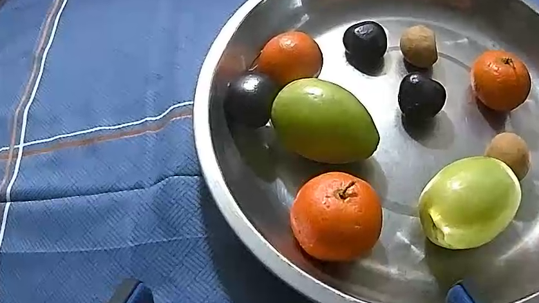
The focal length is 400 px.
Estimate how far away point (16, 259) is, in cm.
18.4
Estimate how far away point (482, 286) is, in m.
0.161
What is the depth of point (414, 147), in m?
0.204
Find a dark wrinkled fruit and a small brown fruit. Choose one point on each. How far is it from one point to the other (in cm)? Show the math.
Dark wrinkled fruit: pixel (250, 95), depth ≈ 19.0 cm
Small brown fruit: pixel (508, 147), depth ≈ 17.7 cm
Offset in the image plane ≈ 13.0 cm
Depth offset = 19.0 - 17.7 = 1.3 cm
Distance = sqrt(offset in the image plane^2 + depth offset^2) = sqrt(13.0^2 + 1.3^2) = 13.1 cm
